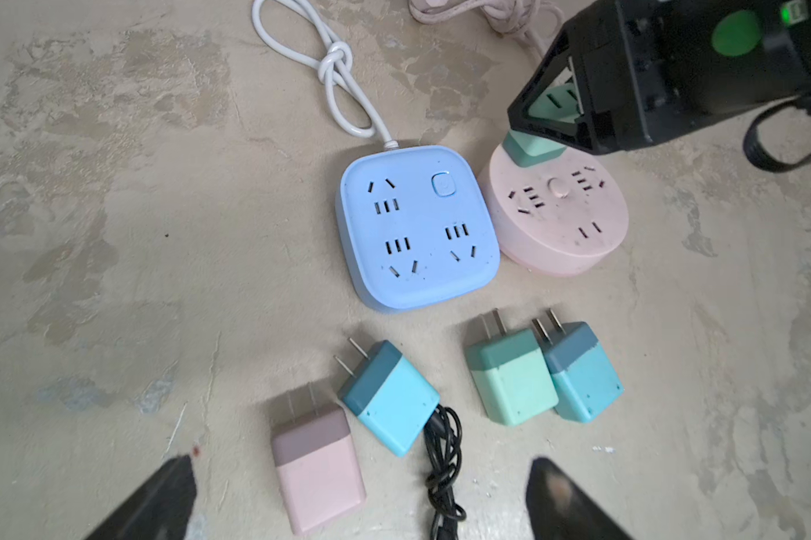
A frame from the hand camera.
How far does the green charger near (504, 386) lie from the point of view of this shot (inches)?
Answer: Roughly 9.2 inches.
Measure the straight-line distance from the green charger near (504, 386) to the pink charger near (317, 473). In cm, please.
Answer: About 11.7 centimetres, straight-line.
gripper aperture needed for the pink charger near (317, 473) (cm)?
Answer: roughly 4.0 centimetres
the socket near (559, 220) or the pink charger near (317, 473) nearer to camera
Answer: The pink charger is the nearer one.
